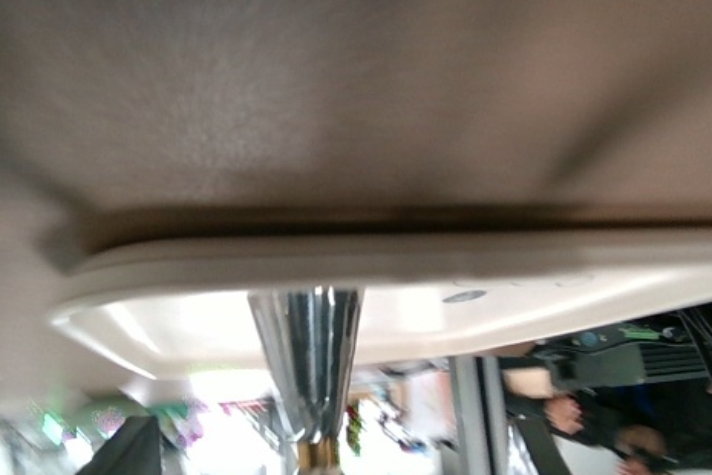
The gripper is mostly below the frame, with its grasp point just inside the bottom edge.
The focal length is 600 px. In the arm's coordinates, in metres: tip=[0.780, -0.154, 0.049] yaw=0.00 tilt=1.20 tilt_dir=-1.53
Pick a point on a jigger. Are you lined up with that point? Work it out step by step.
Jigger: pixel (308, 328)
Where the gripper would land if lowered straight down: (335, 453)
Offset right in the image ≈ -0.003 m
Offset up in the image ≈ 0.015 m
Image right, in the arm's axes = (cos(yaw), sin(yaw)) = (cos(0.00), sin(0.00)) = (1.000, 0.000)
Image up, in the arm's axes = (-sin(yaw), cos(yaw)) = (0.000, 1.000)
Move = offset right × image right + offset up × image up = -0.003 × (1.000, 0.000) + 0.015 × (0.000, 1.000) = (-0.003, 0.015) m
Goal = tip + move = (0.780, -0.154) + (-0.003, 0.015) = (0.777, -0.139) m
Length of the move = √((-0.003)² + 0.015²) = 0.015 m
Lined up (within 0.02 m)? 0.015 < 0.02, so yes
